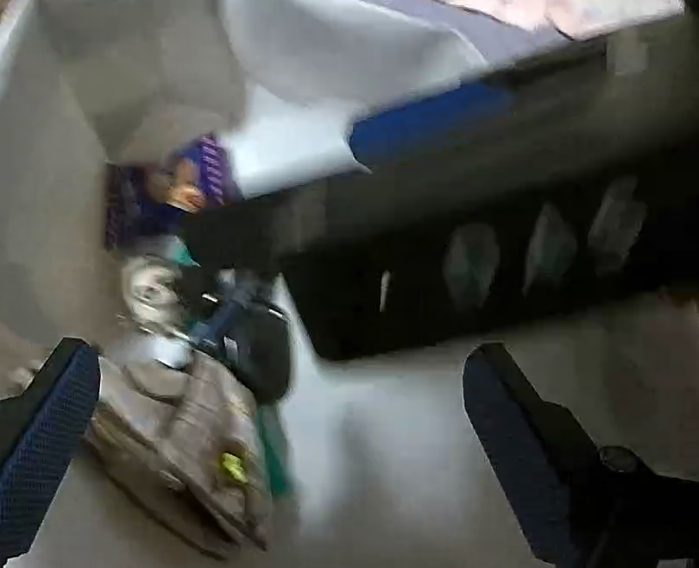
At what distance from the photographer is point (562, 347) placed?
0.315 m

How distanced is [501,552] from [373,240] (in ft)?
0.828

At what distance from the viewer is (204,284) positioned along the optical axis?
0.930ft

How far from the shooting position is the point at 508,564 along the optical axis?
0.251 m

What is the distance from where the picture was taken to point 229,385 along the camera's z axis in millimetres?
247

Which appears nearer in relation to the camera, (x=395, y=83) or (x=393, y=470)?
(x=395, y=83)

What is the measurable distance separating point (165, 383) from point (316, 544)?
0.112 m

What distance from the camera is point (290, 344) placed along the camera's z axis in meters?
0.291

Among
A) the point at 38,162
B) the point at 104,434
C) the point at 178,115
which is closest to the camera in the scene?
the point at 104,434

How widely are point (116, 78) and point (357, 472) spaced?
0.255 m

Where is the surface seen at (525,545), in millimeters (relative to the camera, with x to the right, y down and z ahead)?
(99, 145, 257)

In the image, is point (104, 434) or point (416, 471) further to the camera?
point (416, 471)

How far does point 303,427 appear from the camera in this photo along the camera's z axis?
0.277 m

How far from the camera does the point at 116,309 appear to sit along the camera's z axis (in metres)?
0.286

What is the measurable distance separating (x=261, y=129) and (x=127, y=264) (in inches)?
4.99

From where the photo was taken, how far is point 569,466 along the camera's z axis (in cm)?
7.8

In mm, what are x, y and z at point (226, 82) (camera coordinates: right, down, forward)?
(-74, -122, 300)
